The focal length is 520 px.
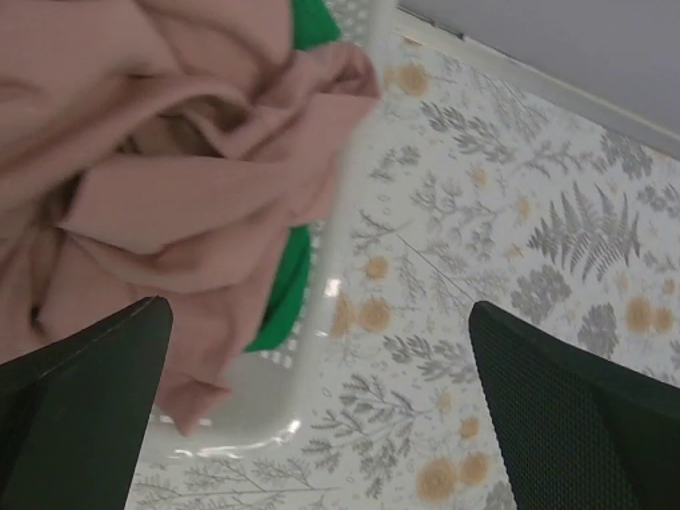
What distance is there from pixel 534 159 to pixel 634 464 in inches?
18.40

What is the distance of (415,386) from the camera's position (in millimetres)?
449

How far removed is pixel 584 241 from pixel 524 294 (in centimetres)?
9.3

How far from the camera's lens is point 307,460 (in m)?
0.41

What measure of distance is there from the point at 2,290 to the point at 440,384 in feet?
1.15

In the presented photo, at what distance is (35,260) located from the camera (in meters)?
0.22

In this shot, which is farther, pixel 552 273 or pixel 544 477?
pixel 552 273

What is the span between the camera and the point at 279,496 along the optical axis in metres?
0.40

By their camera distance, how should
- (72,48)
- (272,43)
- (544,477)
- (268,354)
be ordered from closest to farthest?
(544,477), (72,48), (272,43), (268,354)

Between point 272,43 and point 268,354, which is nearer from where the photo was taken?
point 272,43

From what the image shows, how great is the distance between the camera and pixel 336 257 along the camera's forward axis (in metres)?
0.30

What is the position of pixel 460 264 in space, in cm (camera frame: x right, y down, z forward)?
(10.6, 0.8, 46.6)

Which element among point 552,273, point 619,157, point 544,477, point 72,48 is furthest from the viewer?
point 619,157

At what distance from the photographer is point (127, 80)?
0.618ft

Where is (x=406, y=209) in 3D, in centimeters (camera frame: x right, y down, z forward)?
(5.5, -3.8, 44.3)

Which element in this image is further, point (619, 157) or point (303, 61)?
point (619, 157)

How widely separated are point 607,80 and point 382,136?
24.5 centimetres

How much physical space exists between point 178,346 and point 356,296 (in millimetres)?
191

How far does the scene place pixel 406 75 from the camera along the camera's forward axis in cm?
44.2

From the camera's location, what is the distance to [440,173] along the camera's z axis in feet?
1.50

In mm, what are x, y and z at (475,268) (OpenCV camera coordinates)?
(121, 12, 474)

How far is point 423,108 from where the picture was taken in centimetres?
45.0

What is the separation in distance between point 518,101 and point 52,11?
0.42 m
